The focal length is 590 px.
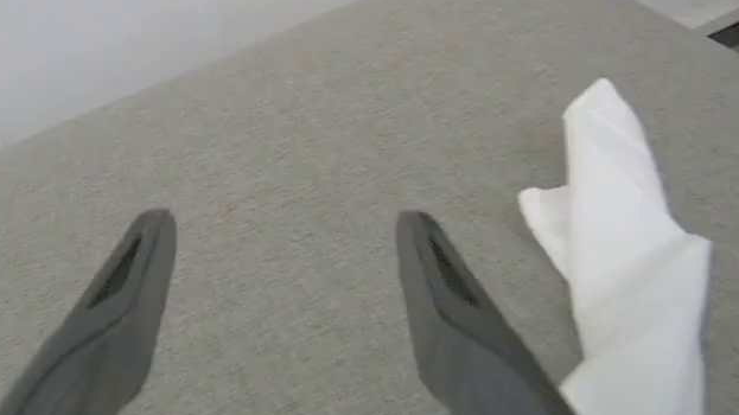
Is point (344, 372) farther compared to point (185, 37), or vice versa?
point (185, 37)

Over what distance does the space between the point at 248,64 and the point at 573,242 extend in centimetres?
24.1

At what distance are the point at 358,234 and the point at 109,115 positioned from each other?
0.217 metres

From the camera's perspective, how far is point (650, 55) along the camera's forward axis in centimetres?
32.9

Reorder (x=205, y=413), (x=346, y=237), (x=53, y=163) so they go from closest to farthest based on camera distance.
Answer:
(x=205, y=413), (x=346, y=237), (x=53, y=163)

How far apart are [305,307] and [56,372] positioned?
6.79 inches

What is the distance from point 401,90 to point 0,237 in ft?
0.769

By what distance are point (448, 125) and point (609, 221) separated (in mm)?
98

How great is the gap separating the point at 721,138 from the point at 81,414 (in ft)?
0.960

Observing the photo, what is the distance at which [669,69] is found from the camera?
0.320 metres

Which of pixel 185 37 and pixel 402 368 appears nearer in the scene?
pixel 402 368

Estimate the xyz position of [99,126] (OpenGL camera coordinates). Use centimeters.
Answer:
(-17.7, 5.2, -36.2)

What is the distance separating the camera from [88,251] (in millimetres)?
276

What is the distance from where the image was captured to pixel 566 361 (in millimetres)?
216

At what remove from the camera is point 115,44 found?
18.86 inches

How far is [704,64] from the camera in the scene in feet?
1.049

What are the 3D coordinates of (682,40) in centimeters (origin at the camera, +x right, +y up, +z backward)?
(17.1, 9.2, -33.6)

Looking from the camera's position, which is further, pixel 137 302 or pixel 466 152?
pixel 466 152

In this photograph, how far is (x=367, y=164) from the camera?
292 mm

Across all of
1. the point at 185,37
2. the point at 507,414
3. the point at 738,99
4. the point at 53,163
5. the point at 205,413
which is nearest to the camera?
the point at 507,414

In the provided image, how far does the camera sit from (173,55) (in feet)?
1.669

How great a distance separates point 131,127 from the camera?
0.352 metres

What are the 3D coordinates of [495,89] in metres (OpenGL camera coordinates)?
(0.067, 0.064, -0.321)
